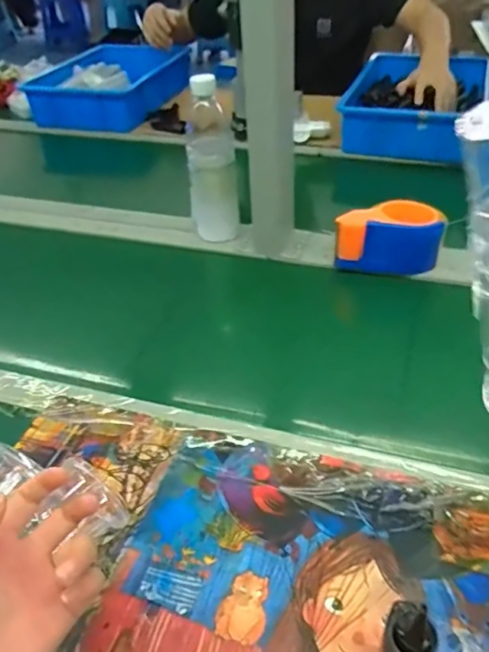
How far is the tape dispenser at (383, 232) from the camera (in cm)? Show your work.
Edge pixels: (335, 235), (443, 235)
Physical span ≈ 14.7 cm
Apparent span = 443 - 335 = 108 px
Focal length ≈ 520 px
Distance from the camera = focal length * physical span / apparent span = 520 * 14.7 / 108 = 70.8 cm
